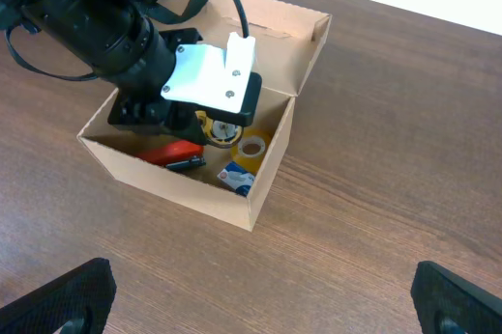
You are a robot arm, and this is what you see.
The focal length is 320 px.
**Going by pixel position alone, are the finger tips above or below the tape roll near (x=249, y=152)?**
below

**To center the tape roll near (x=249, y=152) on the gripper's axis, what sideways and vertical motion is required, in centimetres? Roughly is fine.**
2 to the left, 9 down

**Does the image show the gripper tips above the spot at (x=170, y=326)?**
yes

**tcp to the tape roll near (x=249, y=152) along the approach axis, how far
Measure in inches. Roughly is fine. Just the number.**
12

